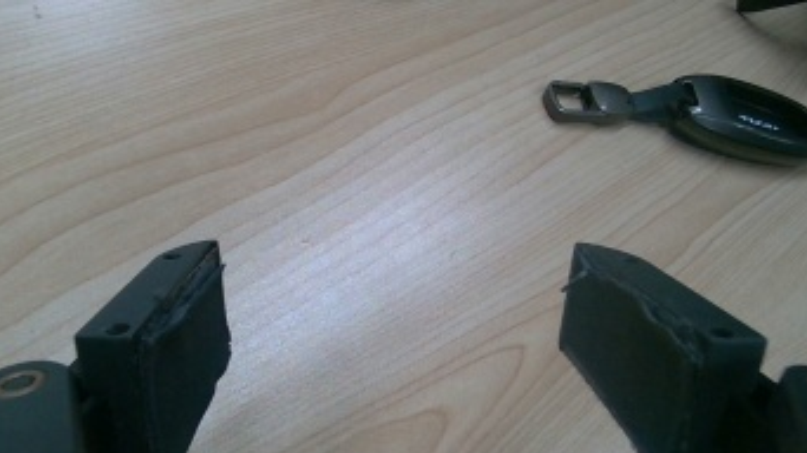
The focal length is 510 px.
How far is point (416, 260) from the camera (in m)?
0.19
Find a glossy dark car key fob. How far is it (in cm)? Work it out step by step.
Position in the image: (730, 116)
Opposite edges: (684, 139), (697, 77)
Size in the image = sqrt((697 - 684)^2 + (139 - 77)^2) = 63 px
True size: about 3.1 cm
Depth = focal length * true size / size in the image = 510 * 3.1 / 63 = 25.1 cm
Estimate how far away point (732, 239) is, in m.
0.23
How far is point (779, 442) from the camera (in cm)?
6.3
